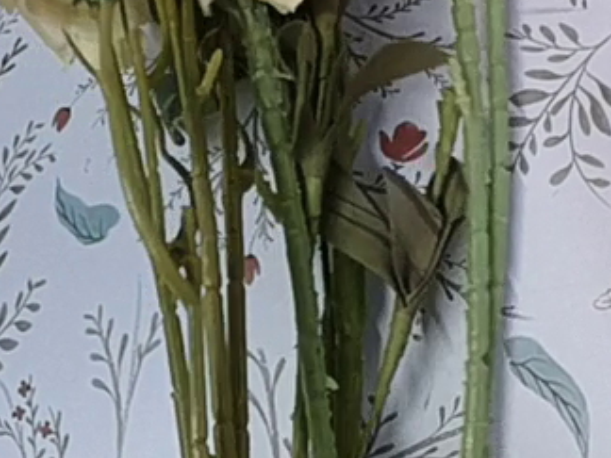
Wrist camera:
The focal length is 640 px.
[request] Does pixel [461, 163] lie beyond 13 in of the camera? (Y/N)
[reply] N
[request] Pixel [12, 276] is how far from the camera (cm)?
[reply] The camera is 17.2 cm from pixel [12, 276].
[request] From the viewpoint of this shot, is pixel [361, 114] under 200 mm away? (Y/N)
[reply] Y
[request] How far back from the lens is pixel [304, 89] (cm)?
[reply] Its depth is about 13.9 cm.
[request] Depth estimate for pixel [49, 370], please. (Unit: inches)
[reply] 6.2 in from the camera.
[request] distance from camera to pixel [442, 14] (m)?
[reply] Somewhere near 0.171 m.
